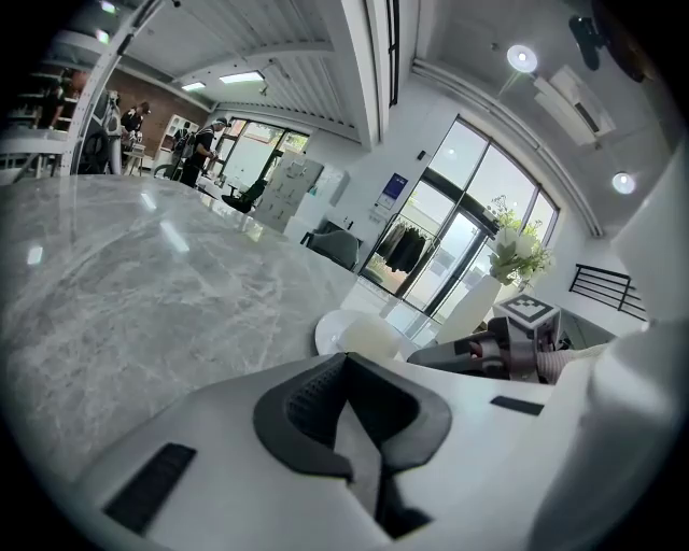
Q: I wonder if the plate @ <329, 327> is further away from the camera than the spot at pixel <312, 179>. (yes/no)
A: No
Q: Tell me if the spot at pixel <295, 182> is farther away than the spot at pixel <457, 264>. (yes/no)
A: No
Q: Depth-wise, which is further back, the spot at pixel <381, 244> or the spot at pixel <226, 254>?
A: The spot at pixel <381, 244>
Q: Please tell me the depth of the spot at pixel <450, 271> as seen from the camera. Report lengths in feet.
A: Approximately 10.3 feet
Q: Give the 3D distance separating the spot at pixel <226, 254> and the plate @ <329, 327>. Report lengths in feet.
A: Approximately 0.6 feet
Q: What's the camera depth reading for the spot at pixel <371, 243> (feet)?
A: Approximately 9.9 feet
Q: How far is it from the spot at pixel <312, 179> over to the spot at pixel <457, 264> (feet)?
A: Approximately 10.9 feet
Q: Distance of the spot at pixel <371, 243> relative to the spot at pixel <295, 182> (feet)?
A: Approximately 5.9 feet
